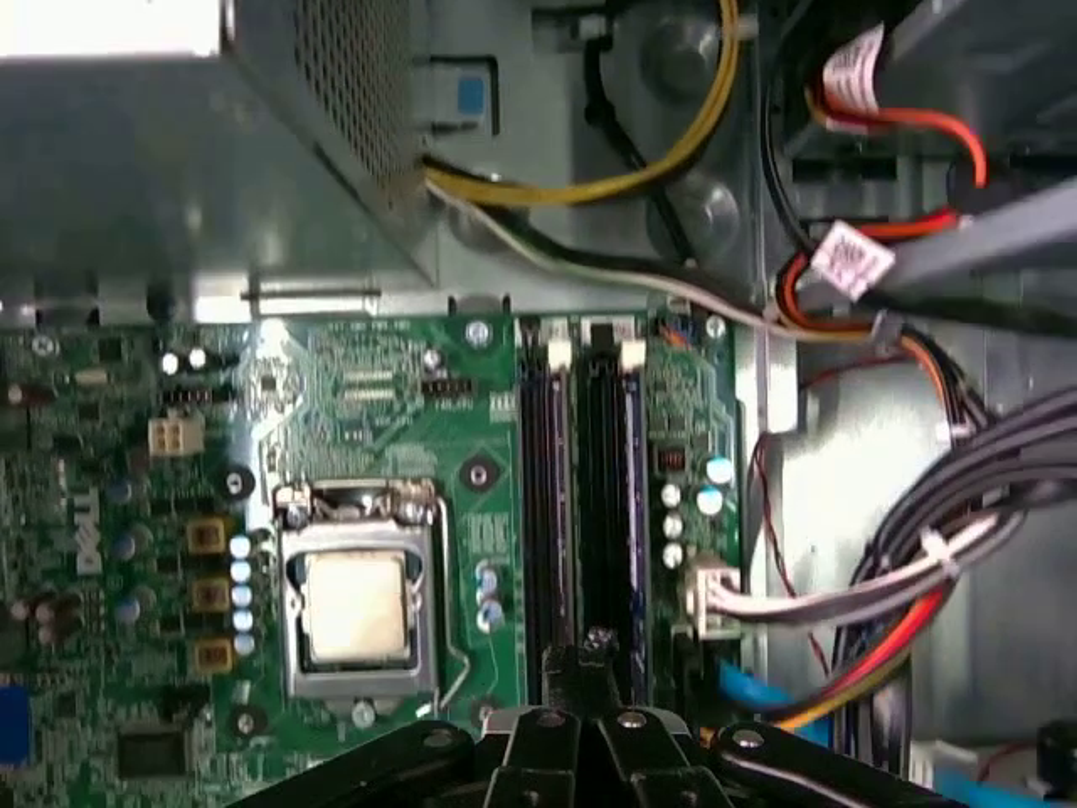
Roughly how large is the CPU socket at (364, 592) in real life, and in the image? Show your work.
Actual size ≈ 6.6 cm
Opposite edges: (358, 480), (371, 695)
Size in pixels = √((371 − 358)² + (695 − 480)²) = 215 px
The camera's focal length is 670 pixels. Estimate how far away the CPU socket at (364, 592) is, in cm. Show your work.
Distance from the camera = focal length × actual size ÷ size in pixels = 670 × 6.6 ÷ 215 = 20.6 cm
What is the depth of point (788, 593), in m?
0.22
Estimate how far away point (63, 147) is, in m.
0.09
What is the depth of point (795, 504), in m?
0.23
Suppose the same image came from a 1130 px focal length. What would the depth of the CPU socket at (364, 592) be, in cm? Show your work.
Distance from the camera = focal length × actual size ÷ size in pixels = 1130 × 6.6 ÷ 215 = 34.7 cm
